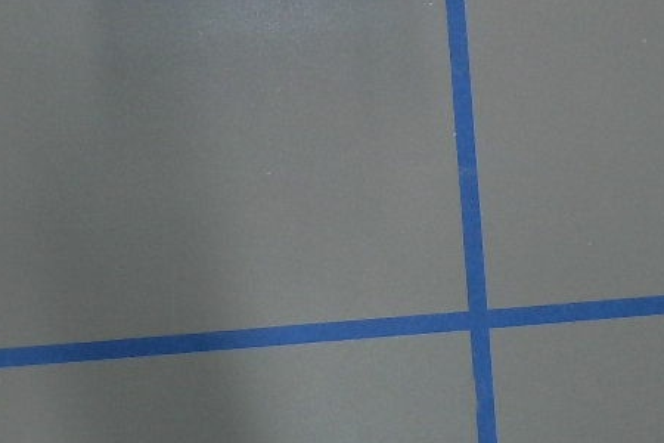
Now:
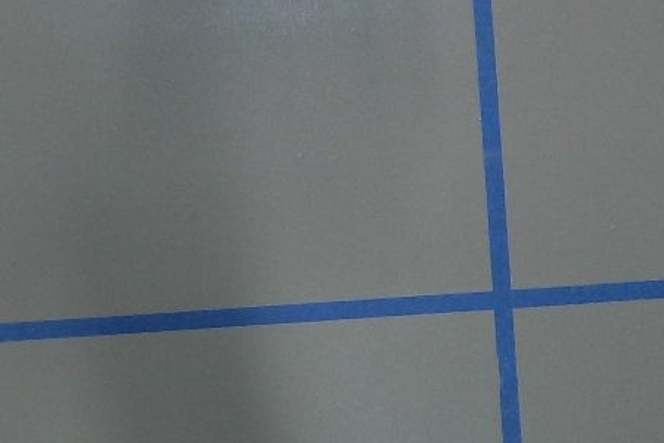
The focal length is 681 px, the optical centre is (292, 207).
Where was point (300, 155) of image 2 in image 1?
[270, 174]
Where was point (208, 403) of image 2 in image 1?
[178, 430]
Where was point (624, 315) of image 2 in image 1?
[602, 333]
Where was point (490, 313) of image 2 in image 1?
[466, 334]
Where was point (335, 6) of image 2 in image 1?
[305, 18]
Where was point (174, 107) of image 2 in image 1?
[139, 124]
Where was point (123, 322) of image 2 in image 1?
[88, 348]
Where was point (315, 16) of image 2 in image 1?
[283, 29]
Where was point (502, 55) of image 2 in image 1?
[477, 68]
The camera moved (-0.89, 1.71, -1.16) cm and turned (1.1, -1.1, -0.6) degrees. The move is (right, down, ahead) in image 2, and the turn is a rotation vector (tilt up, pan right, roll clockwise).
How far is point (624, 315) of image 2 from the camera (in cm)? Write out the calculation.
In image 1: (602, 333)
Lens distortion: small
With the camera's turn undone = (602, 333) rotated by (-1.1, 1.1, 0.6) degrees = (618, 351)
Shift in y = 351 - 315 = 36 px
Pixels from centre = 351 - 207 = 144 px
Depth = (focal length · move down - pixels from centre · move ahead) / shift = (681 · 1.71 - 144 · (-1.16)) / 36 = (1164.51 - (-167.04)) / 36 = 1331.55 / 36 = 37.0 cm
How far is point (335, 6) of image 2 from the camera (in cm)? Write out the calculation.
In image 1: (305, 18)
Lens distortion: small
With the camera's turn undone = (305, 18) rotated by (-1.1, 1.1, 0.6) degrees = (320, 32)
Shift in y = 32 - 6 = 26 px
Pixels from centre = 32 - 207 = -175 px
Depth = (focal length · move down - pixels from centre · move ahead) / shift = (681 · 1.71 - (-175) · (-1.16)) / 26 = (1164.51 - 203) / 26 = 961.51 / 26 = 37.0 cm
